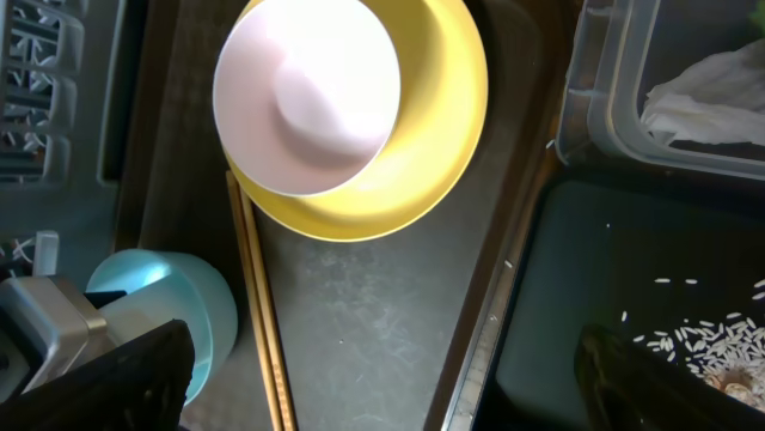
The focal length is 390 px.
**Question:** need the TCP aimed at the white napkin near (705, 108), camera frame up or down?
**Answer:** up

